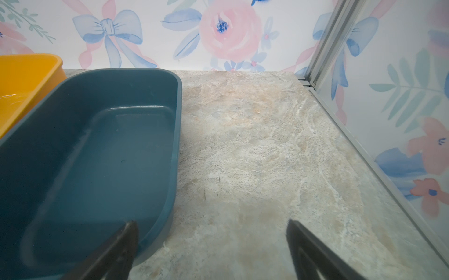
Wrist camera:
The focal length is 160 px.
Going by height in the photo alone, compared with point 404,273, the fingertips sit higher.
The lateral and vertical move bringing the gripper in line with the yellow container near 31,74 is 31.3 cm to the left and 6.1 cm up.
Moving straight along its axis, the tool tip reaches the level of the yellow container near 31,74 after 23.6 cm.
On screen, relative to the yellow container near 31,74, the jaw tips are lower.
